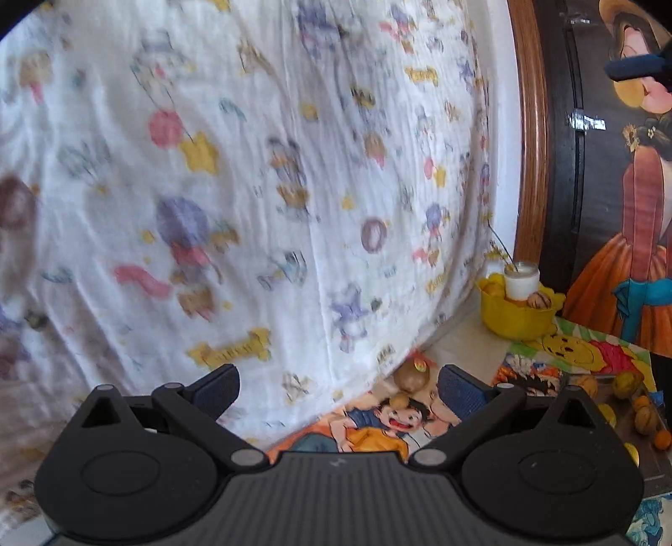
The point at <103, 275> lies at roughly 0.15 metres from the camera.
The point at <253, 329> lies at roughly 0.24 metres from the camera.
The round brownish stickered fruit at <412, 375> lies at roughly 0.44 metres from the camera.
